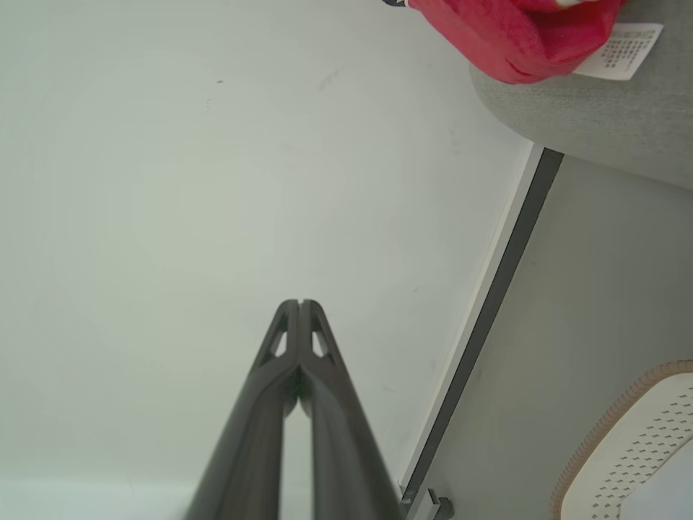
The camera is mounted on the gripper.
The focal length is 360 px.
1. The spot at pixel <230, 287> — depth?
681 mm from the camera.
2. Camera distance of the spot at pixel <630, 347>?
The depth is 524 mm.
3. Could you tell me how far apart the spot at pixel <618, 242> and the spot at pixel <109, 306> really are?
Approximately 886 mm.
